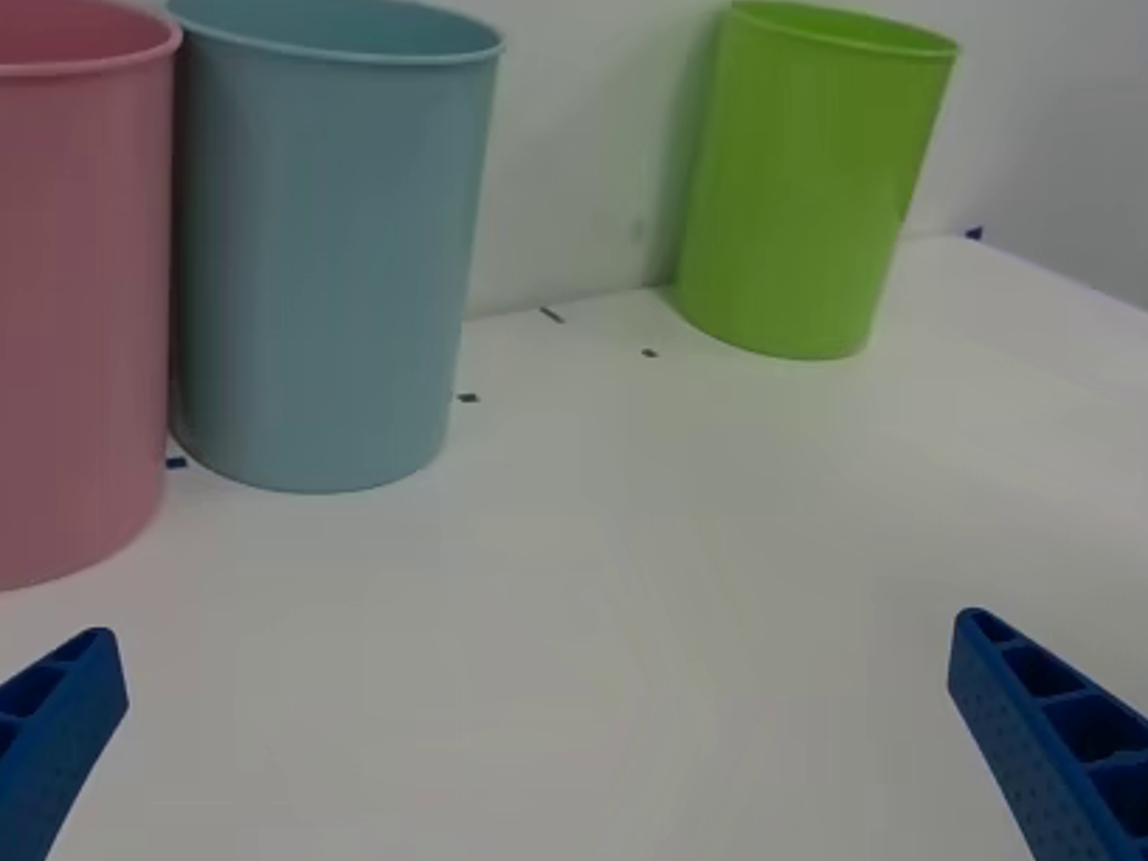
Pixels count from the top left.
1. Looking at the picture, what's the actual width of the green bin located at (803, 181)? Answer in millimetres. A rough figure will do.
155
2. how long is the green bin located at (803, 181) actually, not in the image
Answer in millimetres. A rough figure will do.
259
3. How far is the pink bin located at (7, 279) from me, looking through this camera? Answer in millimetres. A rough figure will do.
407
4. Measure how far the pink bin located at (7, 279) and the green bin located at (803, 181) are from each other. Answer in millimetres. A rough figure will do.
502
